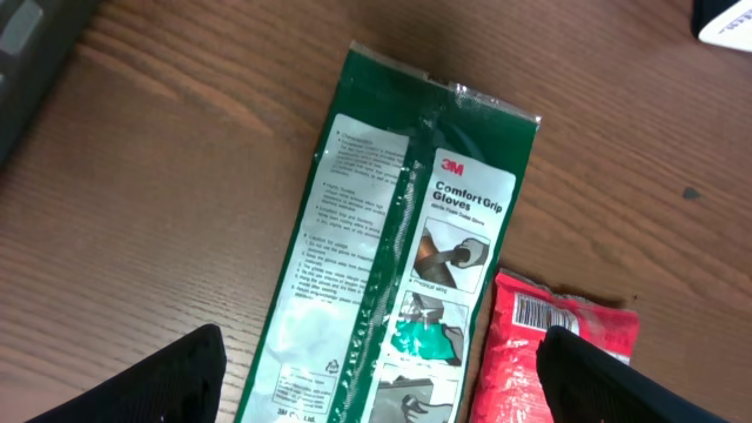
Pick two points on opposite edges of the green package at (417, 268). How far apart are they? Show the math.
Physical size ~ 13.0 cm
Endpoints: (294, 232), (486, 289)
Size in the image = sqrt((486 - 294)**2 + (289 - 232)**2) = 200 px
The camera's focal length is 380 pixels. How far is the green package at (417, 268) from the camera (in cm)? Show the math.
Depth = focal length * physical size / size in the image = 380 * 13.0 / 200 = 24.7 cm
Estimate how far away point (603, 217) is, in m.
0.29
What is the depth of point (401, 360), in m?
0.24
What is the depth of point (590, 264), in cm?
28.2
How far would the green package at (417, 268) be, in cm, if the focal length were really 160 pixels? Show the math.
Depth = focal length * physical size / size in the image = 160 * 13.0 / 200 = 10.4 cm
